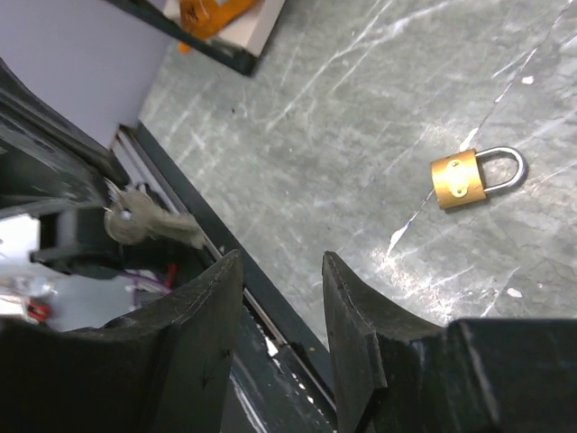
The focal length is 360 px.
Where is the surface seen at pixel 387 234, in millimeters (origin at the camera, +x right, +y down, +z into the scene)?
(74, 16, 286)

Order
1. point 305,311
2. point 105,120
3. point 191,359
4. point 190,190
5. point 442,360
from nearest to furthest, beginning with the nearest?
1. point 442,360
2. point 191,359
3. point 305,311
4. point 190,190
5. point 105,120

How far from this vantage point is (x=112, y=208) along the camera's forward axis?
127 mm

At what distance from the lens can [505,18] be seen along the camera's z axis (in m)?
0.252

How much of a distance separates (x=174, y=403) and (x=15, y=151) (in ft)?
0.338

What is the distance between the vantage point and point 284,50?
0.396 m

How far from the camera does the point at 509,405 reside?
0.095 ft

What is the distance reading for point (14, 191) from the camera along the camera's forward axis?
0.438 ft

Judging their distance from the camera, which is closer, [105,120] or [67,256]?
[67,256]

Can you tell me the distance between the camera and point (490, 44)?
25.6 centimetres

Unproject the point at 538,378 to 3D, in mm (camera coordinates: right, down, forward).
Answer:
(21, 14, 30)

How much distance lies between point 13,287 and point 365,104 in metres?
0.788

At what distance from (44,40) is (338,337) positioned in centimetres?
62.2

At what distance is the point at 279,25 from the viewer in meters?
0.407

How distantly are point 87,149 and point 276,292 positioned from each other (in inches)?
10.35

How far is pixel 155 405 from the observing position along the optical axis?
6.3 centimetres

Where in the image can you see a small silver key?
(149, 226)

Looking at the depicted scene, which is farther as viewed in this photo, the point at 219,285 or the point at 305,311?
the point at 305,311
